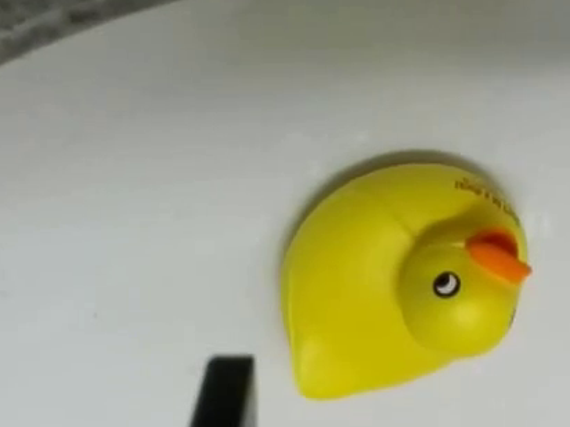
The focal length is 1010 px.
Question: What is the depth value of the spot at pixel 11,252?
Answer: About 229 millimeters.

Question: The spot at pixel 202,342 — depth?
Answer: About 250 millimeters.

Question: How much distance lies between the spot at pixel 202,342 and the spot at pixel 147,42, point to point?
Answer: About 78 millimeters.

Question: How far are the spot at pixel 306,28 and the spot at pixel 364,155 from each other?
Answer: About 33 millimeters.

Question: Estimate the distance between the camera and the spot at pixel 306,28.
Answer: About 210 millimeters.

